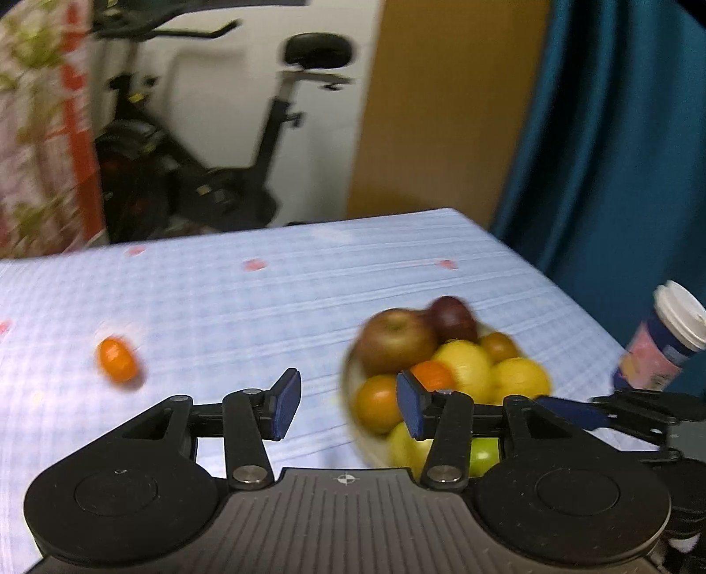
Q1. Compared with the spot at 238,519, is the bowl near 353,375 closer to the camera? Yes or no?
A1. No.

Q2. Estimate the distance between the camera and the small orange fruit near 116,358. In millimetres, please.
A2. 219 millimeters.

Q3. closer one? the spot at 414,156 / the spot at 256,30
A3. The spot at 414,156.

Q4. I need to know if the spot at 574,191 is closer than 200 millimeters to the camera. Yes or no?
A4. No.

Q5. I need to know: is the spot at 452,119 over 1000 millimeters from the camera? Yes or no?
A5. No.

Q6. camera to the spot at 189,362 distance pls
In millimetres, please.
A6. 266 millimeters.

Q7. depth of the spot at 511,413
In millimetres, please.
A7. 82 millimeters.

